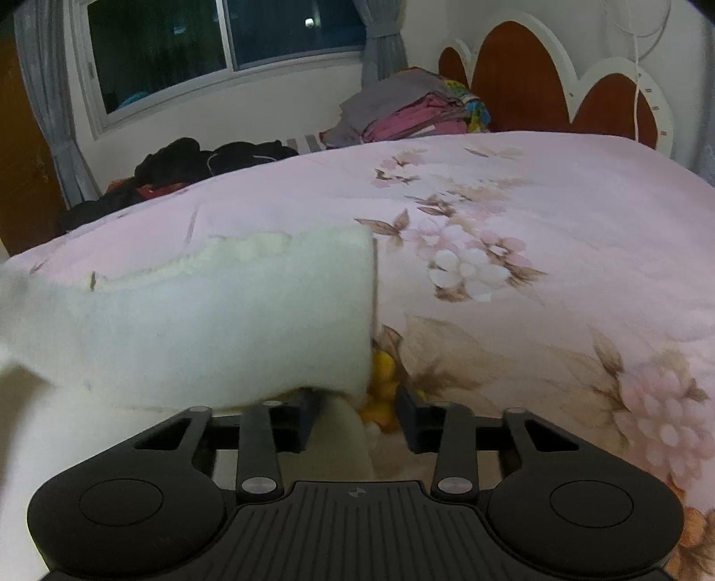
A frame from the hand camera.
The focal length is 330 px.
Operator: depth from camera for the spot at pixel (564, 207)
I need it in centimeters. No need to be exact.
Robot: The depth is 28 cm.
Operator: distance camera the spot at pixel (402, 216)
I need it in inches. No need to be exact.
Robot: Somewhere near 11 in.
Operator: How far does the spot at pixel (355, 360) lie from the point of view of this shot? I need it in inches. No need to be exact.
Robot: Roughly 7 in from the viewpoint.
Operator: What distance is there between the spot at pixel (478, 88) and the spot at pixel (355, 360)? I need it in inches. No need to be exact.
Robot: roughly 62 in
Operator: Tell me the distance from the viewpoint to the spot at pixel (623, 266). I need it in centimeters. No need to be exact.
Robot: Depth: 20 cm.
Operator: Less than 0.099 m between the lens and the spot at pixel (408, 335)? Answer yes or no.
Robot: no
